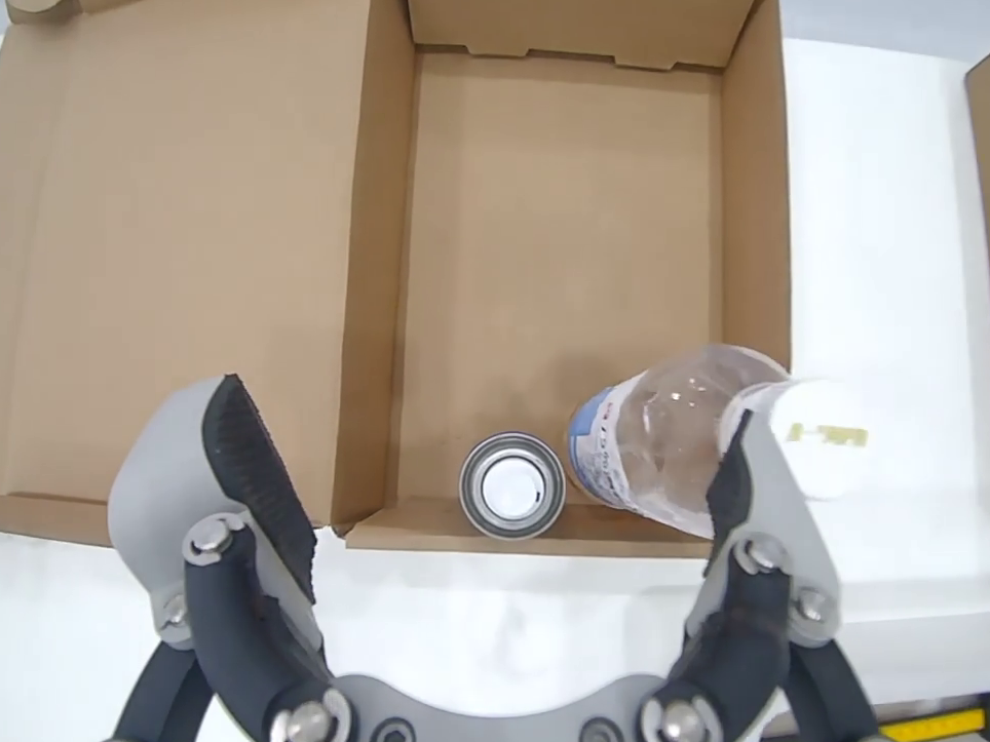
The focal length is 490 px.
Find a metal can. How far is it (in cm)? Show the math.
Location: (510, 480)
Edge pixels: (512, 431), (512, 539)
Size in pixels = 539 - 431 = 108 px
Physical size ≈ 4.3 cm
Distance from the camera = focal length * physical size / size in pixels = 490 * 4.3 / 108 = 19.5 cm
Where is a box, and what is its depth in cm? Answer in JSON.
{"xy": [432, 187], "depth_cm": 30.4}
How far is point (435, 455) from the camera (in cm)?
29.3
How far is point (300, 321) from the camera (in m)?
0.24
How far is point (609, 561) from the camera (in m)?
0.29
